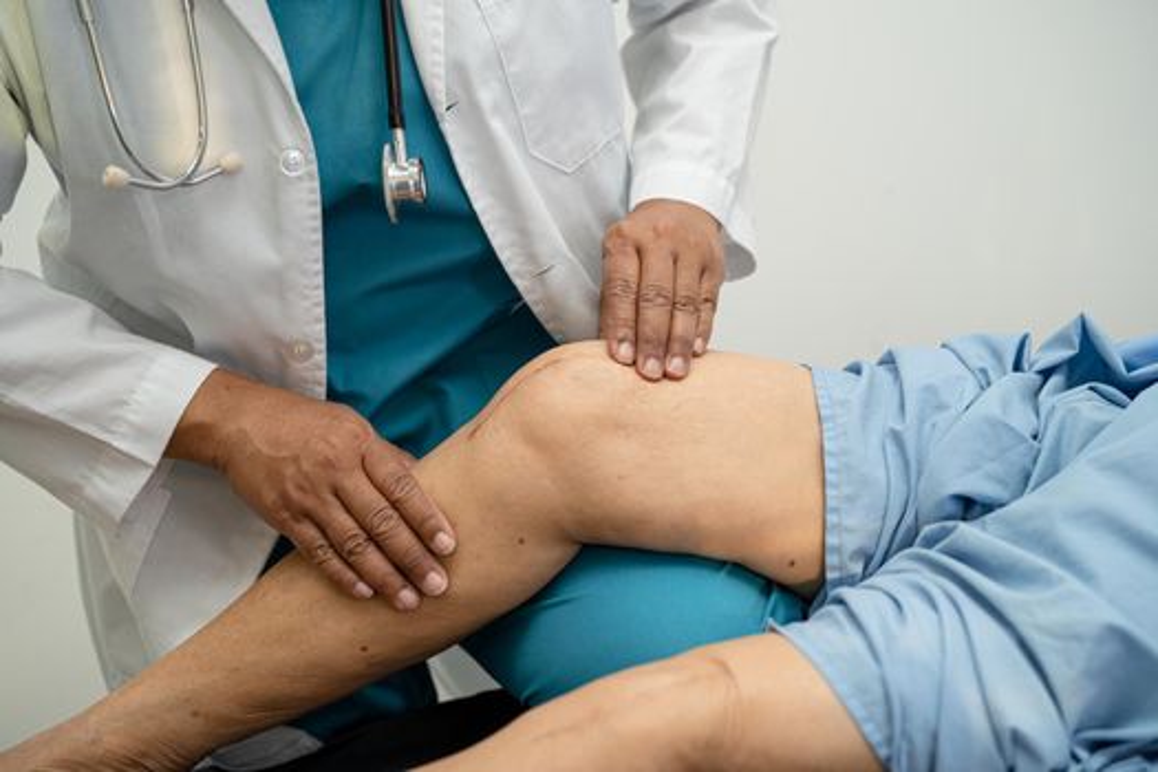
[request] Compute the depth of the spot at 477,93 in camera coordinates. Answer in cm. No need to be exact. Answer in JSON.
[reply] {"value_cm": 113}
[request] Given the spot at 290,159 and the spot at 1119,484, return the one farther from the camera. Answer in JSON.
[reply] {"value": "spot at 290,159"}
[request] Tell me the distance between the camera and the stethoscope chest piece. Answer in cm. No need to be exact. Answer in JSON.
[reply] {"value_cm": 106}
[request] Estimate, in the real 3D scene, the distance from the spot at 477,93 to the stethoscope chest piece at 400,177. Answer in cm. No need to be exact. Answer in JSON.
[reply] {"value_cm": 10}
